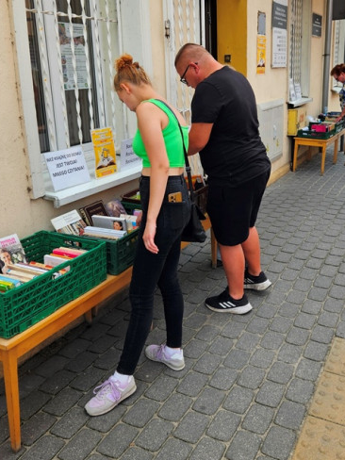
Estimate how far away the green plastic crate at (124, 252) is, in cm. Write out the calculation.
Endpoints: (137, 230), (108, 274)
Physical size ≈ 33.4 cm
Size in pixels = sqrt((137 - 108)^2 + (274 - 230)^2) = 53 px
Focal length ≈ 470 px
Depth = focal length * physical size / size in pixels = 470 * 33.4 / 53 = 296.2 cm
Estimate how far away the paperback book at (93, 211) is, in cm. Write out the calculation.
Endpoints: (82, 217), (105, 207)
Physical size ≈ 18.1 cm
Size in pixels = sqrt((105 - 82)^2 + (217 - 207)^2) = 25 px
Depth = focal length * physical size / size in pixels = 470 * 18.1 / 25 = 340.3 cm
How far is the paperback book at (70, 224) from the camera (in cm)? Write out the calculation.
Endpoints: (51, 223), (85, 223)
Physical size ≈ 23.2 cm
Size in pixels = 85 - 51 = 34 px
Depth = focal length * physical size / size in pixels = 470 * 23.2 / 34 = 320.7 cm
